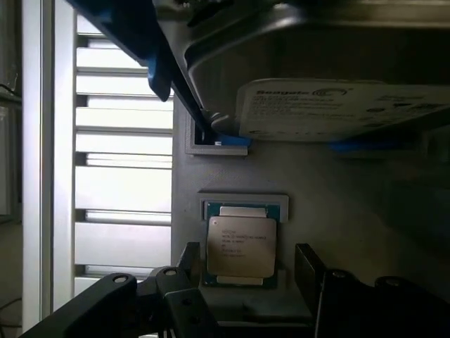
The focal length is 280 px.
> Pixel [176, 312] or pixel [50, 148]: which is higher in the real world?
Pixel [176, 312]
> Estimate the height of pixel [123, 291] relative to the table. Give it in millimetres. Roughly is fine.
Roughly 99 mm
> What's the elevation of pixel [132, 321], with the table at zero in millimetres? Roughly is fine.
Roughly 96 mm
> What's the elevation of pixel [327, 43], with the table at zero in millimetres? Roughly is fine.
Roughly 140 mm
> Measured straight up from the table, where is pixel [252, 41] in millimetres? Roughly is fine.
Roughly 141 mm
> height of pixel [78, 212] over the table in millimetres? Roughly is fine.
Roughly 0 mm
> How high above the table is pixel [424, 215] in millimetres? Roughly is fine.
Roughly 31 mm
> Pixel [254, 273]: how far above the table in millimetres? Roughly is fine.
Roughly 15 mm
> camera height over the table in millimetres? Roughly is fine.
Roughly 184 mm
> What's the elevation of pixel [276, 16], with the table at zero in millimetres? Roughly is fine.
Roughly 145 mm
